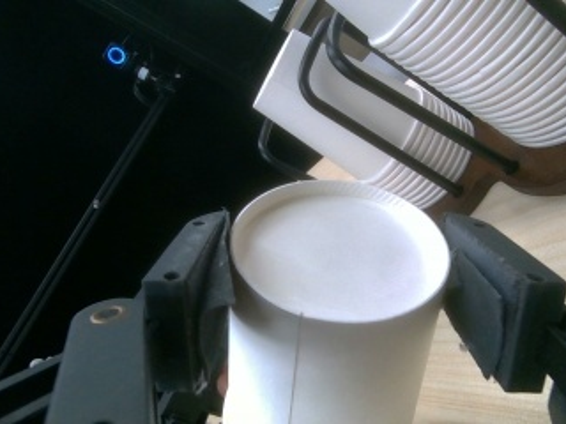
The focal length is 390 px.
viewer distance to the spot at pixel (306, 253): 0.3 feet.
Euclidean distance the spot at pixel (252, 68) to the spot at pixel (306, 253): 4.8 feet.
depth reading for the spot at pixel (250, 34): 4.4 feet.
